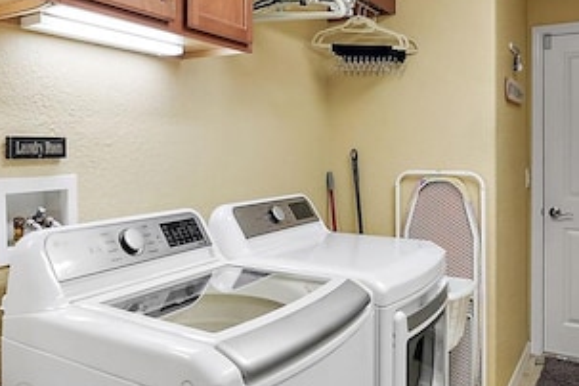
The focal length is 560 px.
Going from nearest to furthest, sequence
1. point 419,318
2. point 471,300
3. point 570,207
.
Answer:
1. point 419,318
2. point 471,300
3. point 570,207

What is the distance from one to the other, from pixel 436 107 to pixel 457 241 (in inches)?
26.9

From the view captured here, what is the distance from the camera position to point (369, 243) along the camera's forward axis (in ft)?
7.16

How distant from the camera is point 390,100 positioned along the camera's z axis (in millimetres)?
3021

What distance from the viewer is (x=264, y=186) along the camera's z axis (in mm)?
2585

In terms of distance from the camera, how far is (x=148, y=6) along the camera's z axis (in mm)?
1422

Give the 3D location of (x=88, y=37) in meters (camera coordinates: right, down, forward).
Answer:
(-0.58, -0.45, 1.54)

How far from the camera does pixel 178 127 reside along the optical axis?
6.67 feet

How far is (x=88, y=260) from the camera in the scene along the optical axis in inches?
55.2

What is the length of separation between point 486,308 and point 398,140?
94cm

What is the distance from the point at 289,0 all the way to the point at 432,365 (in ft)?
4.86

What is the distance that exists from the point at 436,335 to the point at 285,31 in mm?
1563

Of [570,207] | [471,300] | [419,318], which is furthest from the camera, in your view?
[570,207]

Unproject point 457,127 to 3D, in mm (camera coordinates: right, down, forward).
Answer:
(832, -336, 2854)

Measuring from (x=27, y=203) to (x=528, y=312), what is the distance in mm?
3322

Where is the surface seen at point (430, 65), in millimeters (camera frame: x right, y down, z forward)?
(717, -658, 2902)

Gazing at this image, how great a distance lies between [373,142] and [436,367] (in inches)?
53.8

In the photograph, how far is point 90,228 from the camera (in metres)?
1.46

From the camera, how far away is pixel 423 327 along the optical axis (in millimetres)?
1824

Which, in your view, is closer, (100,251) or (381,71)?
(100,251)

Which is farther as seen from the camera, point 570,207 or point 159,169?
point 570,207

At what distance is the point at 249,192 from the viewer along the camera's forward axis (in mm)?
2470
